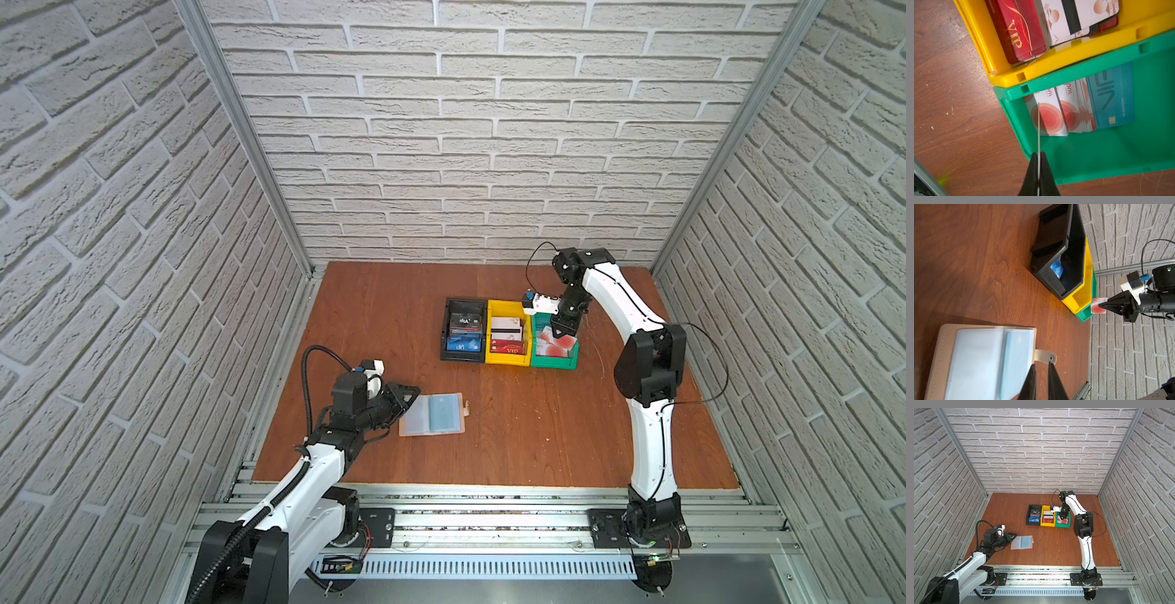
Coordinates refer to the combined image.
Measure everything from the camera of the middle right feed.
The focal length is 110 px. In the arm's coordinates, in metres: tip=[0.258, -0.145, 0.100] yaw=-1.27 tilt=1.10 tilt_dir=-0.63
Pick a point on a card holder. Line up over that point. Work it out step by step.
Card holder: at (945, 348)
Going straight down, the gripper lands at: (986, 350)
Error right in the picture: about -0.041 m
Error up in the picture: about 0.012 m
Picture right, in the arm's axes = (cos(yaw), sin(yaw)) = (cos(-1.27), sin(-1.27)) = (0.296, -0.955)
Picture up, in the arm's axes = (-sin(yaw), cos(yaw)) = (0.955, 0.296)
Move = error right * picture right + error up * picture up = -0.041 * (0.296, -0.955) + 0.012 * (0.955, 0.296) = (-0.001, 0.043) m
New position = tip + move = (0.258, -0.145) + (-0.001, 0.043) = (0.257, -0.102) m
Length of the move = sqrt((-0.001)^2 + 0.043^2) = 0.043 m
Already lined up (within 0.02 m)? 0.043 >= 0.02, so no
